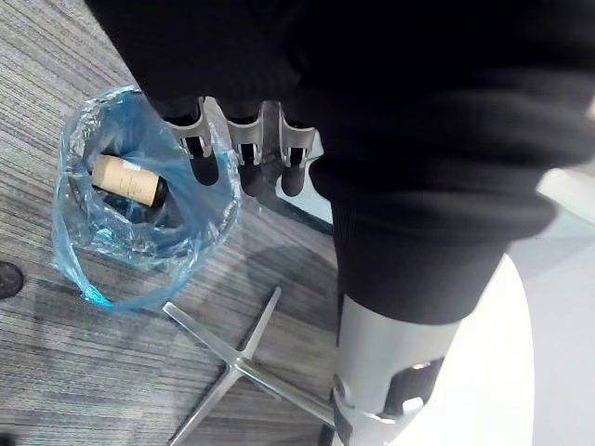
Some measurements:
[INFO] the spot at pixel (88, 119) depth (from camera): 33.5cm.
[INFO] distance camera to the spot at pixel (350, 287): 6.6cm.
[INFO] the spot at pixel (360, 382) distance from lens: 7.7cm.
[INFO] farther item, the spot at pixel (162, 384) vs the spot at pixel (121, 150): The spot at pixel (162, 384).
[INFO] camera-to-spot at pixel (568, 77) distance: 4.1cm.
